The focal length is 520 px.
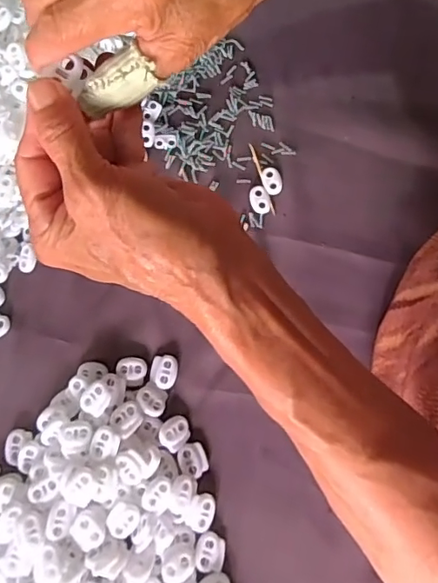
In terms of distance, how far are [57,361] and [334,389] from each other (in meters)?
0.234

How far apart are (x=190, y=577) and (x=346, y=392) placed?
212mm

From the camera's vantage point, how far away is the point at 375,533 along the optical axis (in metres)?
0.280

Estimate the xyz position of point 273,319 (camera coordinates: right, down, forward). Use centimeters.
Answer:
(2.3, 0.8, 24.3)

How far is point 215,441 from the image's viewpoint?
41.6cm

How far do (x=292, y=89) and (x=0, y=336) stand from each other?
1.010 ft

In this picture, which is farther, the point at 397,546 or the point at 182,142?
the point at 182,142

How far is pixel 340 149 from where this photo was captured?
16.74 inches

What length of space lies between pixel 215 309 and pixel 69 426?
21.6cm

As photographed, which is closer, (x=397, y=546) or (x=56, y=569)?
(x=397, y=546)

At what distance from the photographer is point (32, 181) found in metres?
0.224

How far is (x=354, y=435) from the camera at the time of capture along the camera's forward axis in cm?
26.2

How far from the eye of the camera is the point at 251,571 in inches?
16.33

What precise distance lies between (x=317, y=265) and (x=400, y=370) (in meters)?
0.092

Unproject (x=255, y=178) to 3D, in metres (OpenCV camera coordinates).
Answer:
(0.029, -0.095, 0.422)

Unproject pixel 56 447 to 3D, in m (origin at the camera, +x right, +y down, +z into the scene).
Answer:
(-0.114, 0.099, 0.402)

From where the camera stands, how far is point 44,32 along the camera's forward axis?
0.187 m

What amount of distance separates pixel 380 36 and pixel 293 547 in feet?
1.286

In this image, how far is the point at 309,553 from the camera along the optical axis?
1.355 ft

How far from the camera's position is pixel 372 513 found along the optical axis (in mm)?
275
